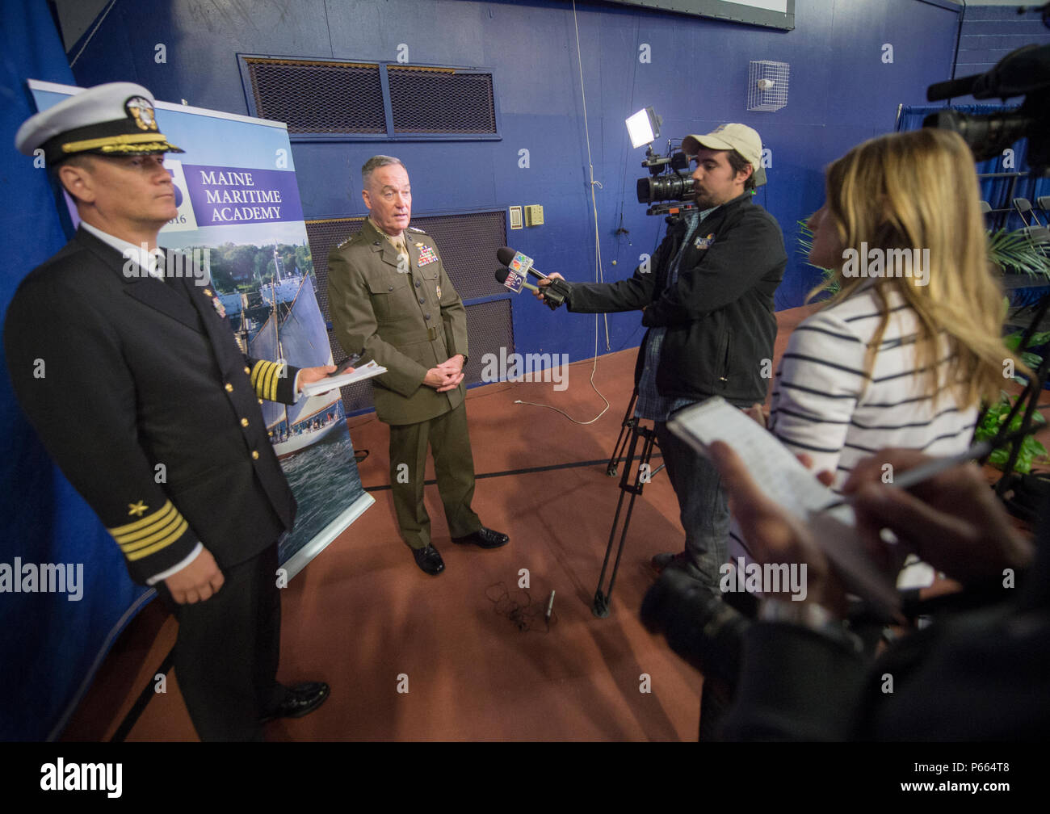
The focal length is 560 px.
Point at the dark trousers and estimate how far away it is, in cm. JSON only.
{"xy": [231, 652], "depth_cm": 159.3}
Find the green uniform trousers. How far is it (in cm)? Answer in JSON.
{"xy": [445, 472], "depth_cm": 265.1}
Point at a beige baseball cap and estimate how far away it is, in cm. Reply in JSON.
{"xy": [728, 142], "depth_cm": 195.8}
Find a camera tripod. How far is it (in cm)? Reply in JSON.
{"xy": [625, 488], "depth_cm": 223.1}
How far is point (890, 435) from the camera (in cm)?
119.9
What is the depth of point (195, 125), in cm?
207.1
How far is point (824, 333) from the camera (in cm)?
115.2
